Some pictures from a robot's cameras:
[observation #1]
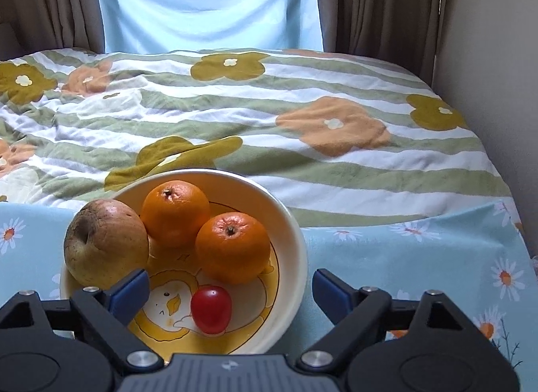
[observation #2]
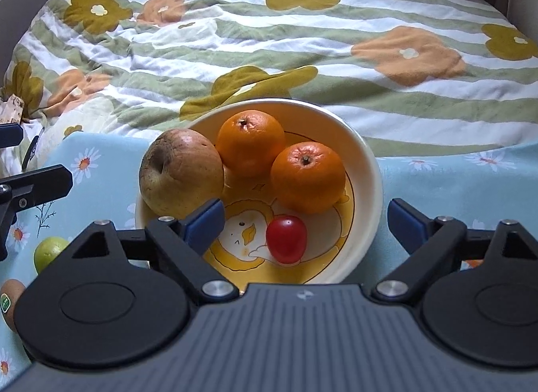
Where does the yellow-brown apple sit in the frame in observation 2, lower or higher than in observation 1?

Higher

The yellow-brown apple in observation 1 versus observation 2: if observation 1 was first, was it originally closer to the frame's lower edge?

Yes

